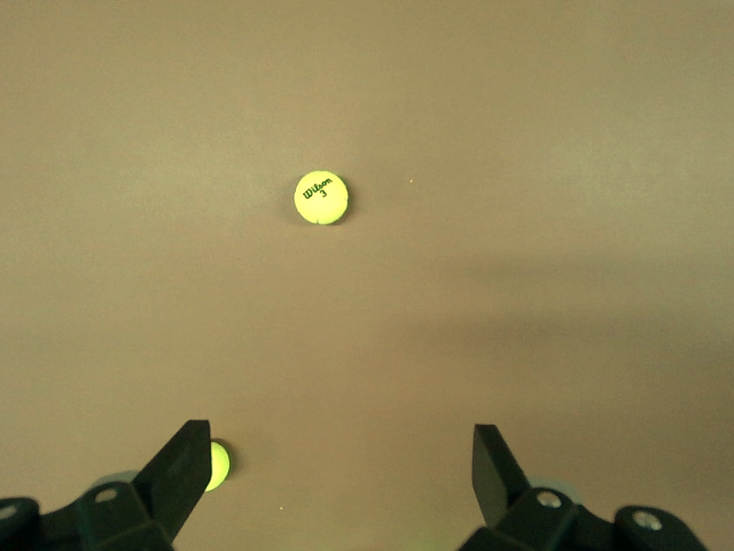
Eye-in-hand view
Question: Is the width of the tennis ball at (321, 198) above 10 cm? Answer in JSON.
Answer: {"result": false}

